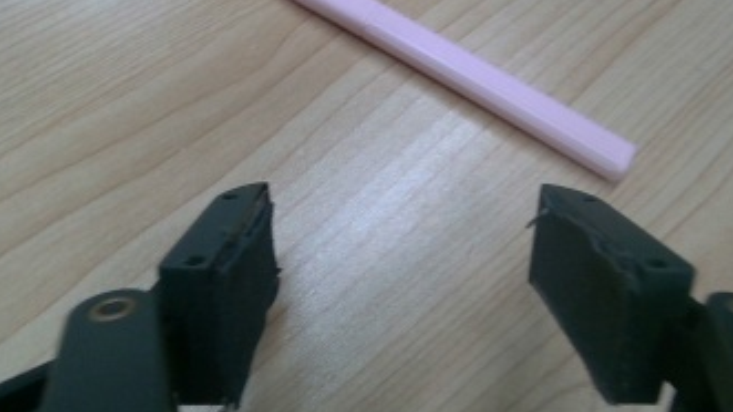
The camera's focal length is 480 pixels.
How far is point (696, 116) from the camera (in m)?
0.145
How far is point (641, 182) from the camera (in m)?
0.135
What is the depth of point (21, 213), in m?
0.118
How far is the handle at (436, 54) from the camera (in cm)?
14.4
